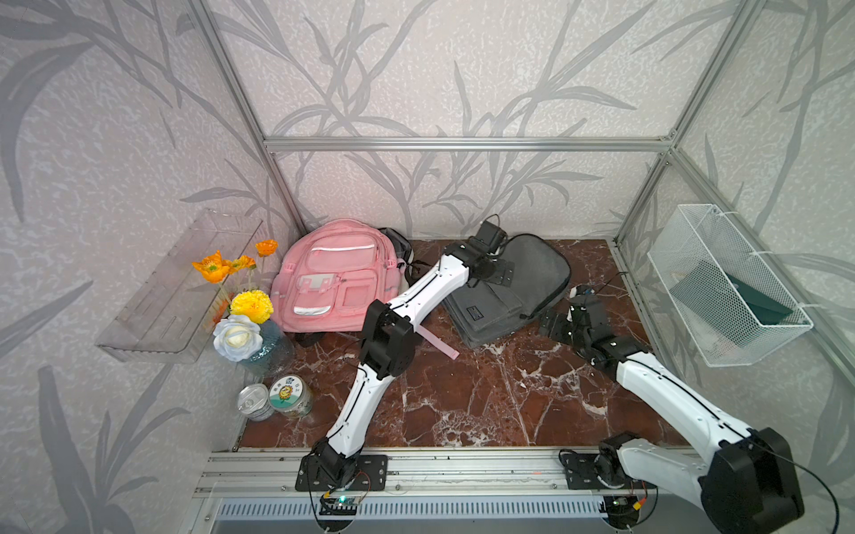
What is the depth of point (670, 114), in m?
0.915
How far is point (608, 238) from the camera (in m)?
1.261
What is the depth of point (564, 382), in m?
0.893
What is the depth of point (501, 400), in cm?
85.9
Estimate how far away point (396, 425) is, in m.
0.823
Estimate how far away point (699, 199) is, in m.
0.847
